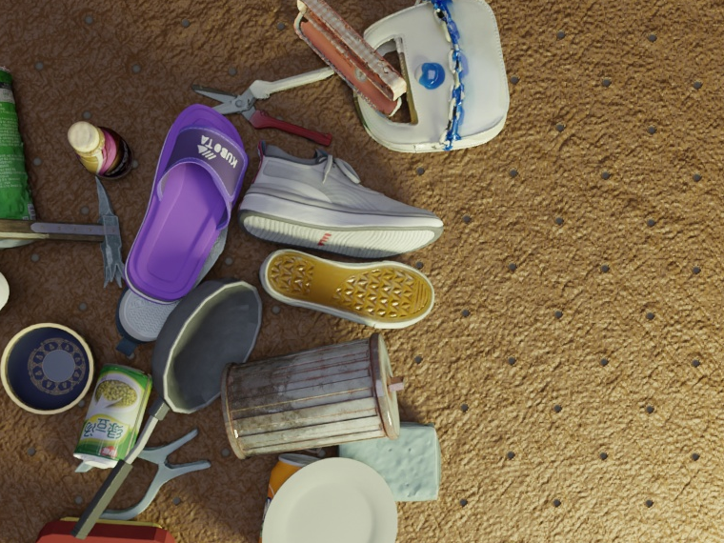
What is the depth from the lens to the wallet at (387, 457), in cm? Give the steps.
Edge pixels: (338, 455), (441, 455)
Physical span parallel to the image plane ~ 13.3 cm
Span in the image = 441 - 338 = 103 px
Focal length ~ 870 px
Depth = focal length * physical span / span in the image = 870 * 13.3 / 103 = 112.3 cm
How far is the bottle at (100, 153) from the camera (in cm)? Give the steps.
Edge pixels: (73, 122), (125, 175)
Physical span parallel to the image plane ~ 8.9 cm
Span in the image = sqrt((125 - 73)**2 + (175 - 122)**2) = 74 px
Depth = focal length * physical span / span in the image = 870 * 8.9 / 74 = 104.6 cm
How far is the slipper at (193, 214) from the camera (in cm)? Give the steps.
Edge pixels: (218, 113), (159, 302)
Physical span parallel to the image plane ~ 23.7 cm
Span in the image = sqrt((218 - 159)**2 + (302 - 113)**2) = 198 px
Depth = focal length * physical span / span in the image = 870 * 23.7 / 198 = 104.1 cm
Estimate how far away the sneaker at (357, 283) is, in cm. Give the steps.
Edge pixels: (260, 279), (434, 301)
Physical span parallel to the image plane ~ 22.4 cm
Span in the image = sqrt((434 - 260)**2 + (301 - 279)**2) = 175 px
Depth = focal length * physical span / span in the image = 870 * 22.4 / 175 = 111.4 cm
